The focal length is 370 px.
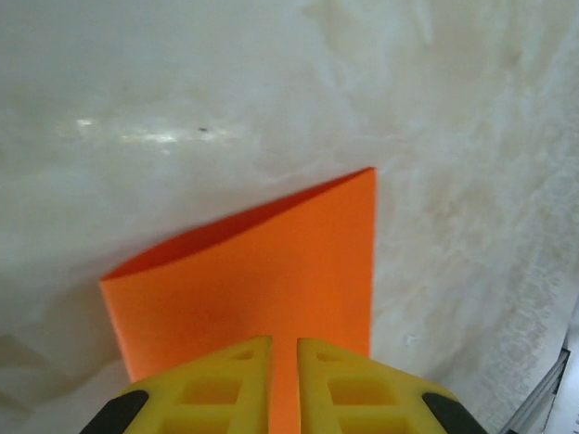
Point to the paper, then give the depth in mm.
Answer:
(270, 265), 112 mm

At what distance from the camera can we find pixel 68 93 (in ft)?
0.224

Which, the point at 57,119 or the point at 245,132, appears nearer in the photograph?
the point at 57,119

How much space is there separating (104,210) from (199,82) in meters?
0.036

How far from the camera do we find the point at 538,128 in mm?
235

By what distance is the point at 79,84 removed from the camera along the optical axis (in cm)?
6.9

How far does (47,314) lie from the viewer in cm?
7.6

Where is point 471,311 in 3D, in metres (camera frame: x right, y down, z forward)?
(0.121, 0.063, 0.243)

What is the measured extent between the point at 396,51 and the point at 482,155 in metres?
0.094

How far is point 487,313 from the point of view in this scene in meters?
0.266

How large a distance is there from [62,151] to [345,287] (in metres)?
0.104

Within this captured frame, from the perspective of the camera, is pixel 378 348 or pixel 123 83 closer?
pixel 123 83

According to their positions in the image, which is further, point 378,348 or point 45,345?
point 378,348

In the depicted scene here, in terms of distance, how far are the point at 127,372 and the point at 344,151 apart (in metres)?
0.091

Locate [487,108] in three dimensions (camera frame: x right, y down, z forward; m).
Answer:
(0.098, -0.053, 0.181)

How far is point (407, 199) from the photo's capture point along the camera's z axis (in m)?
0.155

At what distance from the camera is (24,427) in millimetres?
78

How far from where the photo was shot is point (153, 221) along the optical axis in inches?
3.37
